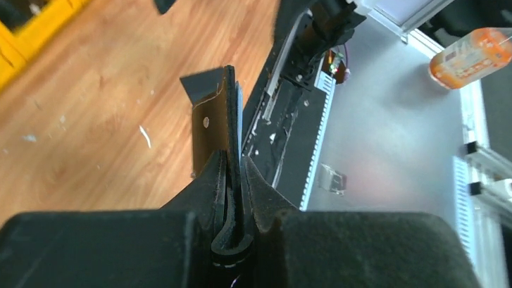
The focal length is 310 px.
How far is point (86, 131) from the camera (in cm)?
39.4
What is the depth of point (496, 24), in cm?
189.3
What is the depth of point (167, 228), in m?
0.035
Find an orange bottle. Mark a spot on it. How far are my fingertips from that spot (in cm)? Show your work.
Where the fingertips would meet: at (235, 160), depth ≈ 14.9 cm
Orange bottle: at (481, 53), depth ≈ 68.1 cm
Forward = object depth − fingertip depth = 68.1 − 14.9 = 53.2 cm
Right of the fingertips ≈ 55.5 cm
Down from the fingertips ≈ -17.3 cm
Distance = √(forward² + right² + down²) = √(53.2² + 55.5² + (-17.3)²) = 78.8 cm
